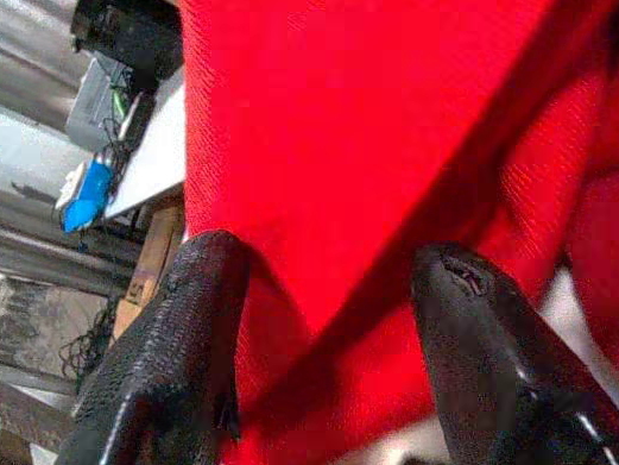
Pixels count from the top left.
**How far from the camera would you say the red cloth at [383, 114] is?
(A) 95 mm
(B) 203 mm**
A

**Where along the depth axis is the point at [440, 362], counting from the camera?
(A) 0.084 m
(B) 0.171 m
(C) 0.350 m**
A

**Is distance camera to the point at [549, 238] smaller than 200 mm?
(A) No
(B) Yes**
B

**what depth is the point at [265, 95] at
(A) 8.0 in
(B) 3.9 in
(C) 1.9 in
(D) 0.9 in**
B

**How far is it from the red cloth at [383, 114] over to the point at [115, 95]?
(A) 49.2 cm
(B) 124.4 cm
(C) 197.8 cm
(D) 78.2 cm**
B

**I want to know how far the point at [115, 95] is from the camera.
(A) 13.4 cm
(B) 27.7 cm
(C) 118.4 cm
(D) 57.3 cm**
C

